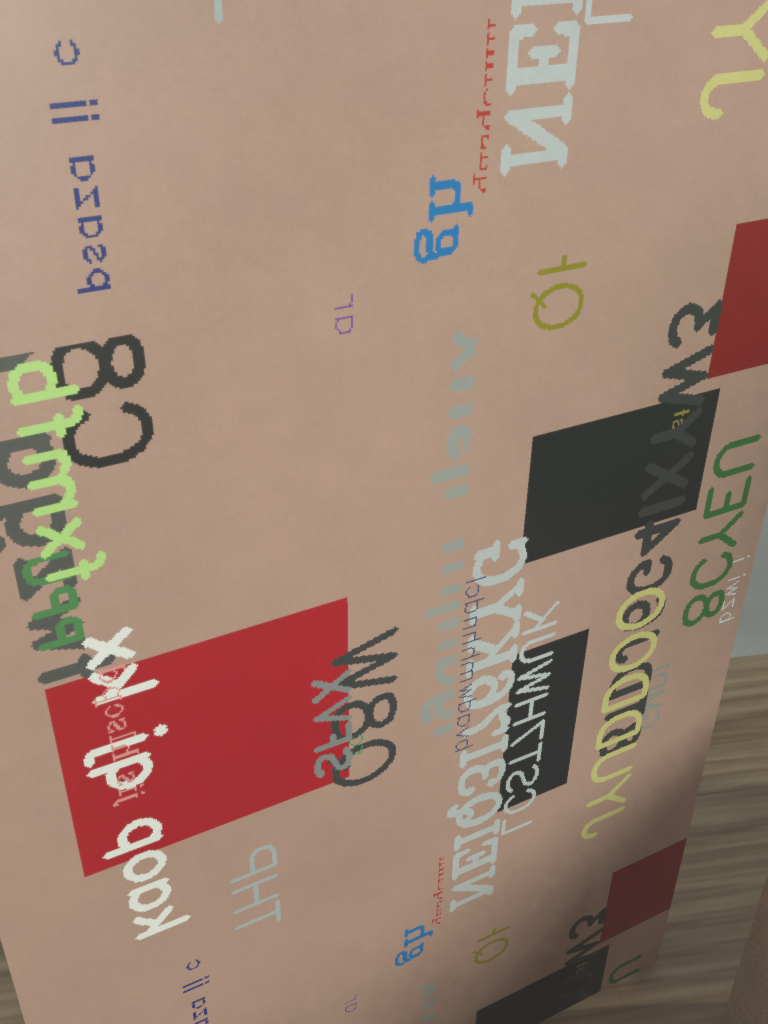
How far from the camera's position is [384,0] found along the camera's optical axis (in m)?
0.151

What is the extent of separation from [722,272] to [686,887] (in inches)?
9.65

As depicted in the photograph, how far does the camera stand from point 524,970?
30.9 centimetres

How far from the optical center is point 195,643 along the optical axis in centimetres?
19.2

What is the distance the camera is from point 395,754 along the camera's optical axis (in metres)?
0.234

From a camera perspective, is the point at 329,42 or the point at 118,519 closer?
the point at 329,42

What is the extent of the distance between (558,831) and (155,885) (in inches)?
4.40

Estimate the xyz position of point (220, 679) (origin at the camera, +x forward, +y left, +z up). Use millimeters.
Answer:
(199, 30, -31)

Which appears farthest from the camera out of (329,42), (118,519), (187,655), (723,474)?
(723,474)

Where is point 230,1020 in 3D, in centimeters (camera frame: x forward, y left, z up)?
(25.3, 3.6, -12.0)

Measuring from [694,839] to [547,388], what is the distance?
25.1cm

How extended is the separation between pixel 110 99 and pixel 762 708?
0.390 m

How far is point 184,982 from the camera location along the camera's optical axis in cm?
23.8

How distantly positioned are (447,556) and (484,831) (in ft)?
0.291

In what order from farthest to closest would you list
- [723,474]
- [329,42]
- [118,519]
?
[723,474]
[118,519]
[329,42]

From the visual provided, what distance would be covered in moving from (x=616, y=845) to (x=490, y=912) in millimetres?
41

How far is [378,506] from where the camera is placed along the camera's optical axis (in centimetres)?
19.6

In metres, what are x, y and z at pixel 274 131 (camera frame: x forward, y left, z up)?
(0.153, 0.016, 0.054)

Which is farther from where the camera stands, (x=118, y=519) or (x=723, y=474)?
(x=723, y=474)

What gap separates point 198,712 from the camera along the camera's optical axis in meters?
0.200

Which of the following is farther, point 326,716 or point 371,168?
point 326,716

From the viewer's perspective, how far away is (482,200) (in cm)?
17.5

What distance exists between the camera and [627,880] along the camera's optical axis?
1.023 ft
